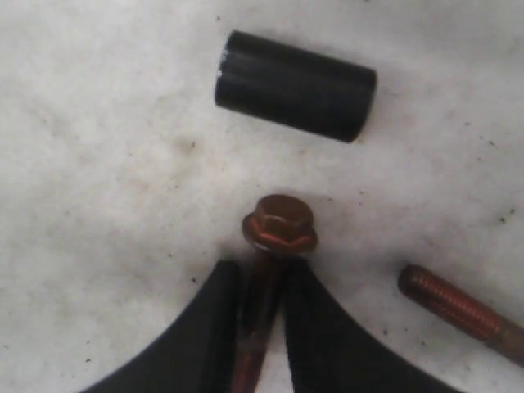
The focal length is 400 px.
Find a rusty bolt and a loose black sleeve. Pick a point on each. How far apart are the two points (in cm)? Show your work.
Rusty bolt: pixel (278, 223), depth ≈ 10.2 cm
Loose black sleeve: pixel (295, 84), depth ≈ 8.6 cm
Difference in the image plane ≈ 3.2 cm
Depth difference = 10.2 - 8.6 = 1.6 cm
Total distance = √(difference in the image plane² + depth difference²) = √(3.2² + 1.6²) = 3.6 cm
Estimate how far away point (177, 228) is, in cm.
11.7
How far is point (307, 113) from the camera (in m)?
0.089
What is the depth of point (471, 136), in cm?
10.2
